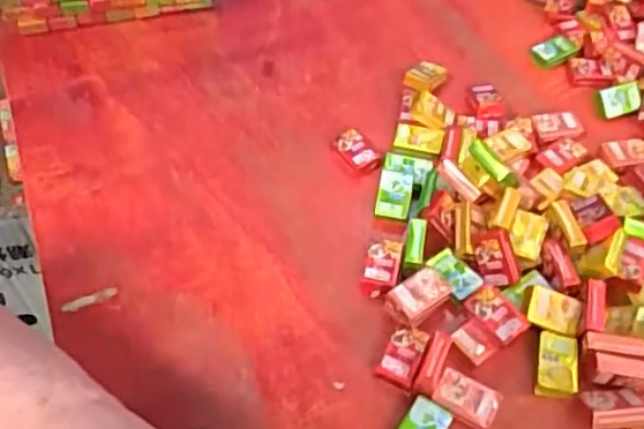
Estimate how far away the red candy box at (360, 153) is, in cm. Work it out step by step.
Edges: (338, 134), (375, 168)
True size ≈ 2.7 cm
Apparent size = sqrt((375 - 338)^2 + (168 - 134)^2) = 50 px
Focal length ≈ 680 px
Distance from the camera = focal length * true size / apparent size = 680 * 2.7 / 50 = 36.7 cm
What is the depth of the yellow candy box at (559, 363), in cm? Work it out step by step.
Edges: (556, 333), (556, 397)
True size ≈ 2.7 cm
Apparent size = 397 - 333 = 64 px
Distance from the camera = focal length * true size / apparent size = 680 * 2.7 / 64 = 28.7 cm
